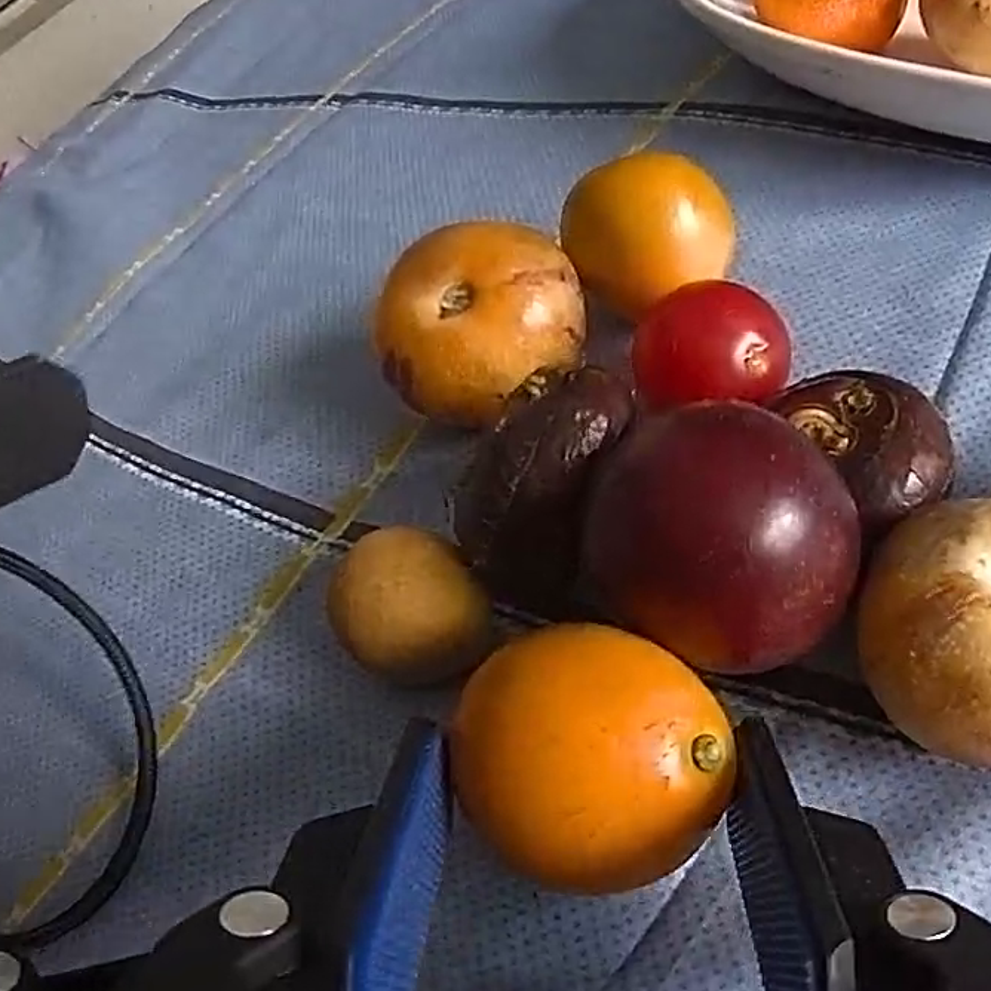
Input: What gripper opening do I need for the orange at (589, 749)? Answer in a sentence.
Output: The true width of the orange at (589, 749) is 35 millimeters.
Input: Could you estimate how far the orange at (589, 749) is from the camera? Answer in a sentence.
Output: The z-distance from the camera to the orange at (589, 749) is 108 millimeters.
